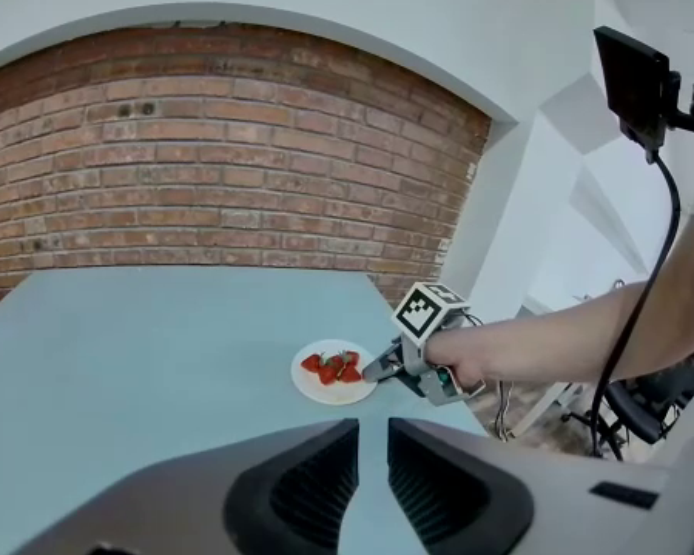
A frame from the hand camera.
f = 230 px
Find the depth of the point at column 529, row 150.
The distance from the camera to the point at column 529, row 150 is 23.6 in.
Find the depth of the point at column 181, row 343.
The distance from the camera to the point at column 181, row 343 is 15.0 in.
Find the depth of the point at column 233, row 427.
The distance from the camera to the point at column 233, row 427 is 10.4 in.
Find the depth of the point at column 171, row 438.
The distance from the camera to the point at column 171, row 438 is 8.9 in.
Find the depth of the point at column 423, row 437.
The distance from the camera to the point at column 423, row 437 is 3.0 in.
